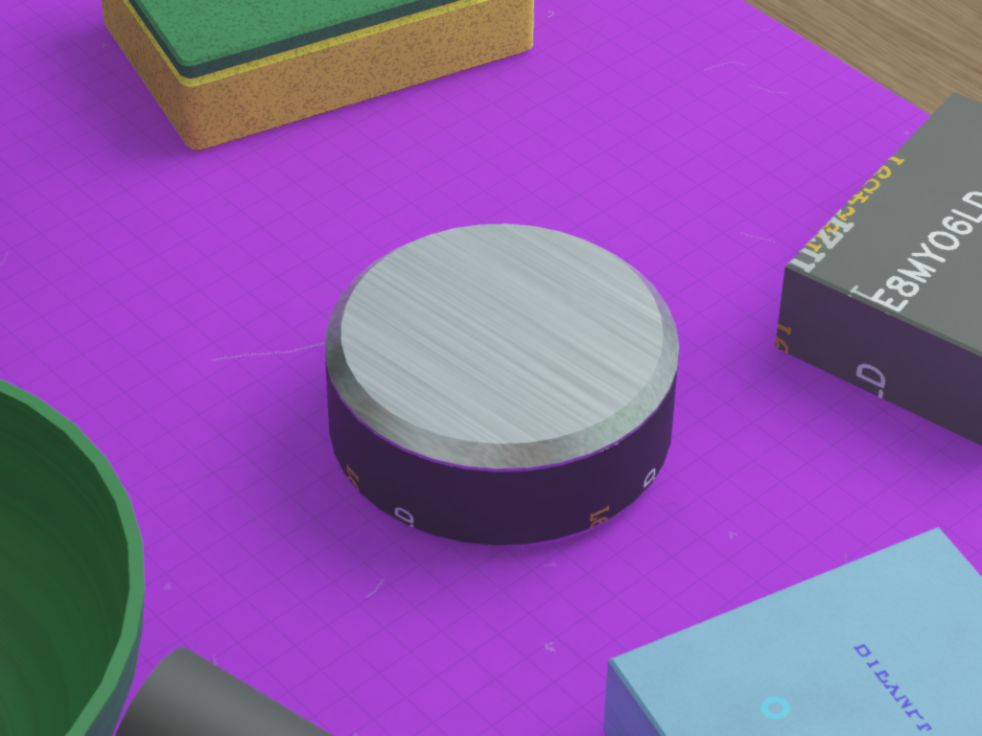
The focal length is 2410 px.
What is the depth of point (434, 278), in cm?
58.8
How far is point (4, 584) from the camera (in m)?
0.536
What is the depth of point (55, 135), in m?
0.683
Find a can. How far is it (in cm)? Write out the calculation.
Position in the image: (501, 385)
Edges: (326, 386), (675, 386)
Size in the image = 675 - 326 = 349 px
Real size ≈ 8.2 cm
Distance from the camera = focal length · real size / size in the image = 2410 · 8.2 / 349 = 56.6 cm
